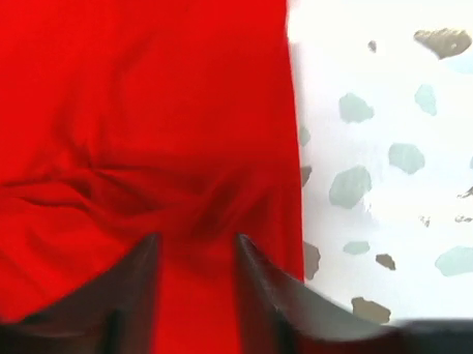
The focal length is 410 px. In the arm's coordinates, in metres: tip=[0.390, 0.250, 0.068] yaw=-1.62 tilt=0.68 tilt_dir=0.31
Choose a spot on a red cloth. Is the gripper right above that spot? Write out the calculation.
Red cloth: pixel (71, 97)
Where the gripper would land: (221, 211)
Error right in the picture ≈ -0.072 m
Error up in the picture ≈ 0.052 m
Picture right, in the arm's axes = (cos(yaw), sin(yaw)) = (cos(-1.62), sin(-1.62)) = (-0.049, -0.999)
Picture up, in the arm's axes = (-sin(yaw), cos(yaw)) = (0.999, -0.049)
Move = error right × picture right + error up × picture up = -0.072 × (-0.049, -0.999) + 0.052 × (0.999, -0.049) = (0.055, 0.069) m
New position = tip + move = (0.390, 0.250) + (0.055, 0.069) = (0.445, 0.319) m
Length of the move = √(0.055² + 0.069²) = 0.088 m
Lined up (within 0.02 m)? 0.088 ≥ 0.02, so no
